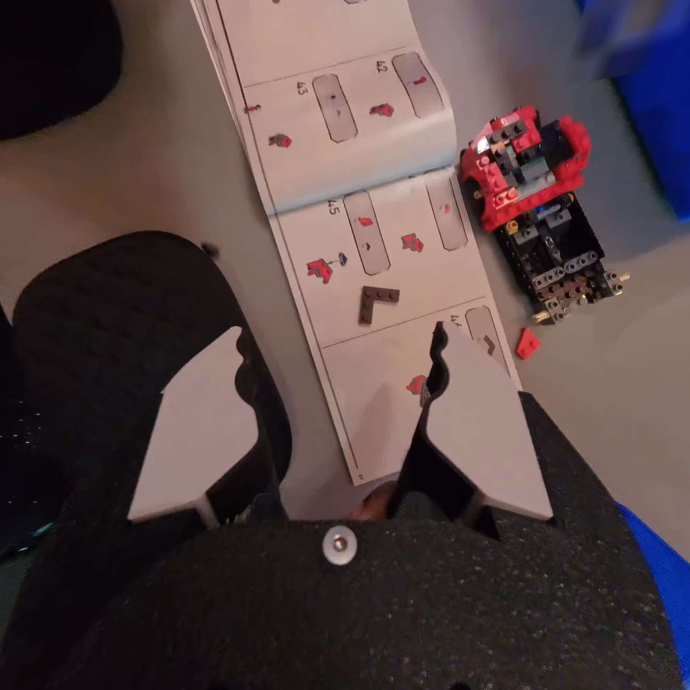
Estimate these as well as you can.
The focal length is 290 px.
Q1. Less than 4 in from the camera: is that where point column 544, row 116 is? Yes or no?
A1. No.

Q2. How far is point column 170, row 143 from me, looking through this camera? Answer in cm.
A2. The depth of point column 170, row 143 is 18.6 cm.

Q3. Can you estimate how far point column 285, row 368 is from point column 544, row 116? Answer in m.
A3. In the real scene, point column 544, row 116 and point column 285, row 368 are separated by 0.243 m, point to point.

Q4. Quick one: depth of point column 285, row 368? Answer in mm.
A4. The camera sees point column 285, row 368 at a depth of 191 mm.

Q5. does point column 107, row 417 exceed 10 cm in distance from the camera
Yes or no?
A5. Yes.

